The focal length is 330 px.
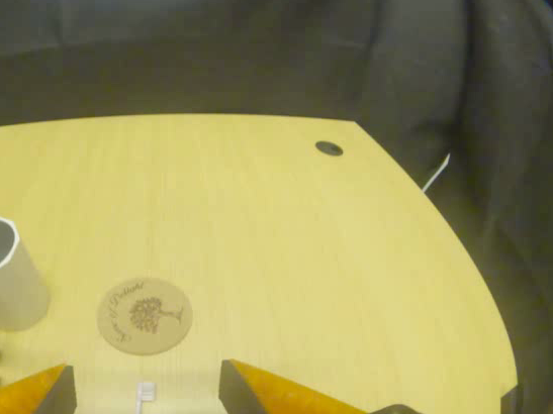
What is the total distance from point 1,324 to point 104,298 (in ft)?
0.347

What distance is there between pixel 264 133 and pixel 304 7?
0.317 m

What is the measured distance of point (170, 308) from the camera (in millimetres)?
278

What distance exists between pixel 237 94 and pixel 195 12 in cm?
21.5

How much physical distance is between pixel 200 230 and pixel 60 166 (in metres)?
0.267

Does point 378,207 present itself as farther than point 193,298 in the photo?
Yes

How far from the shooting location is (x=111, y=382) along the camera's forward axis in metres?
0.206

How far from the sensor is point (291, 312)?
1.032 feet

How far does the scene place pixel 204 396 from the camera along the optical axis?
222 millimetres

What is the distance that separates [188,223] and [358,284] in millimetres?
221

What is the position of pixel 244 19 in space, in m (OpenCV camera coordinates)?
(-0.021, -0.408, 0.536)

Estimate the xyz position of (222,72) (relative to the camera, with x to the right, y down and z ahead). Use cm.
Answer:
(-8.6, -31.1, 60.9)

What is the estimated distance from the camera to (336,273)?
372 millimetres

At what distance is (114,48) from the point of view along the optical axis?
0.519m

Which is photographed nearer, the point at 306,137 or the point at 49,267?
the point at 49,267

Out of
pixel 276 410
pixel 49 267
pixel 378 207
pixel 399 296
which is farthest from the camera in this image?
pixel 378 207

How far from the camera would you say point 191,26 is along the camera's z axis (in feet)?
1.727

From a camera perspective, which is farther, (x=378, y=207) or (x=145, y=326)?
(x=378, y=207)

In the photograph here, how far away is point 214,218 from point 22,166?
33.4cm

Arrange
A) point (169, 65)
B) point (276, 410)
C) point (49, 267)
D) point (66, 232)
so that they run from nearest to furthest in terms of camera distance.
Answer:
point (276, 410)
point (49, 267)
point (66, 232)
point (169, 65)

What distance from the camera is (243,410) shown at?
0.112 metres

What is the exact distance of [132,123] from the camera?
57.5cm

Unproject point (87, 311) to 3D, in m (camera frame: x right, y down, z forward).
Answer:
(-0.170, 0.114, 0.251)
